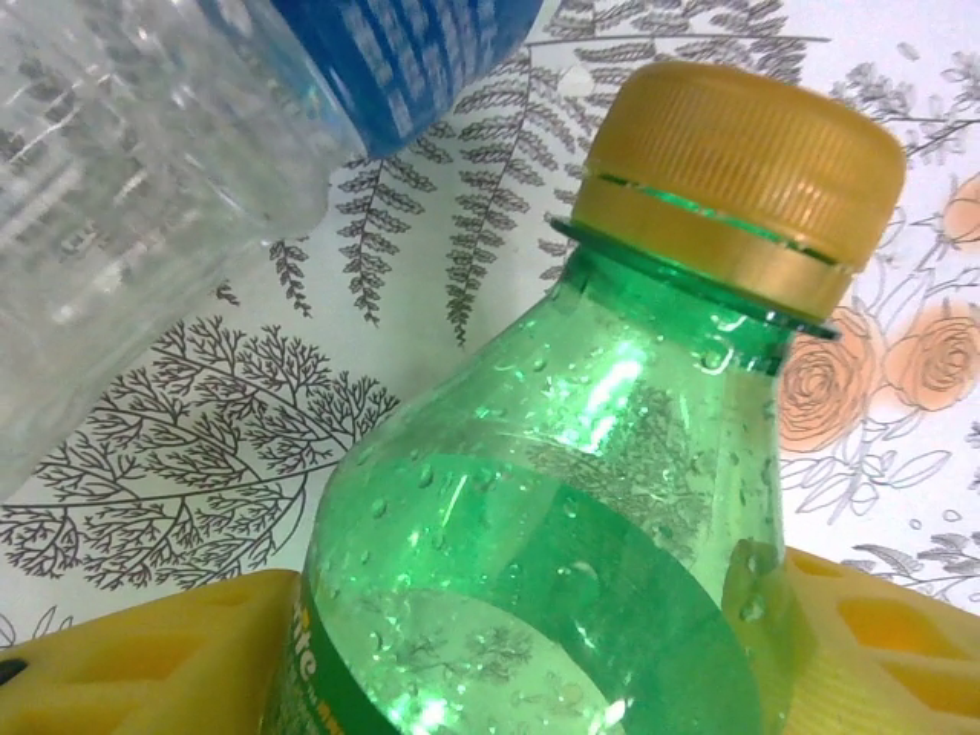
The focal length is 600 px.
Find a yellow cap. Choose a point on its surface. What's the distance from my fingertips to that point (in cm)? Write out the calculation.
Where the fingertips would meet: at (506, 586), depth ≈ 9.4 cm
Yellow cap: at (767, 153), depth ≈ 5.3 cm
Forward = object depth − fingertip depth = 5.3 − 9.4 = -4.1 cm
Right of the fingertips ≈ 2.3 cm
Down from the fingertips ≈ -5.4 cm
Total distance = √(forward² + right² + down²) = √((-4.1)² + 2.3² + (-5.4)²) = 7.2 cm
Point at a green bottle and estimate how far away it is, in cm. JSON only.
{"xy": [545, 552], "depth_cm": 5.6}
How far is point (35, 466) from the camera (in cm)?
10.7
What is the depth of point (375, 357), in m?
0.118
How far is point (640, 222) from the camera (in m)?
0.058
